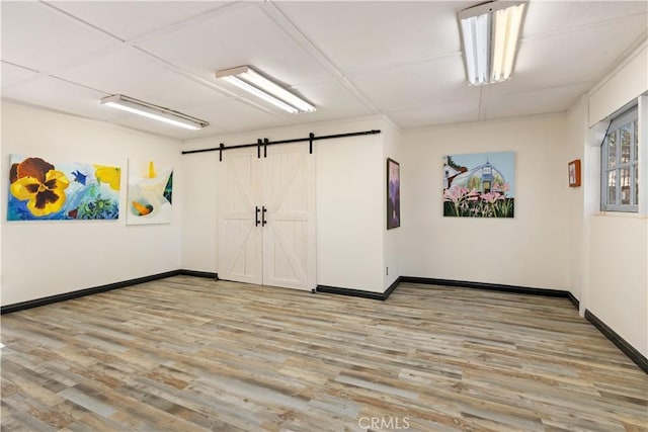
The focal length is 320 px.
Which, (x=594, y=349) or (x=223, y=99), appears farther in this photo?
(x=223, y=99)

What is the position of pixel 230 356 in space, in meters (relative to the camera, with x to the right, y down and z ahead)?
(-0.83, 1.24, 2.81)

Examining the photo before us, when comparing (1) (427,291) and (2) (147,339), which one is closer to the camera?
(2) (147,339)

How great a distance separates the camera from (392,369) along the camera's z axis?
2.56m

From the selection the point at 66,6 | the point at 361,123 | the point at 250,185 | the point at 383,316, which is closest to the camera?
the point at 66,6

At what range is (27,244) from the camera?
13.5ft

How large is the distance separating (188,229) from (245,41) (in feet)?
14.7

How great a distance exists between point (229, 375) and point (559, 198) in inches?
192

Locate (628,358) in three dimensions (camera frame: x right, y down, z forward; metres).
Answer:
(2.56, 1.20, 2.69)

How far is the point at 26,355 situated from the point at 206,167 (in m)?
3.88

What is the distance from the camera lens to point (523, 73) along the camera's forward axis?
3.13m

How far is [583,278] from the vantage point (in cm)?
377

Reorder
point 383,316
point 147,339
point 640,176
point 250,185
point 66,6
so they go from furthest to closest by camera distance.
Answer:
point 250,185 → point 383,316 → point 147,339 → point 640,176 → point 66,6

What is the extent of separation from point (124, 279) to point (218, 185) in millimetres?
2187

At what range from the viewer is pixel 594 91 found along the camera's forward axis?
3467 millimetres

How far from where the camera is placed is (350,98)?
3865 mm

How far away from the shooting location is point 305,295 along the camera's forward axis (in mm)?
4770

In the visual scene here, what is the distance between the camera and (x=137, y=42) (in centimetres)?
253

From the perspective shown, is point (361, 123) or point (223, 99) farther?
point (361, 123)

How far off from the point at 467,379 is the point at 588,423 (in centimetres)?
71

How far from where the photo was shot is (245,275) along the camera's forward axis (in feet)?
18.3

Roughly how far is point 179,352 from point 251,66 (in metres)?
2.70

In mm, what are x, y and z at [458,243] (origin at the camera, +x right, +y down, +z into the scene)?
(2184, 445, 5188)
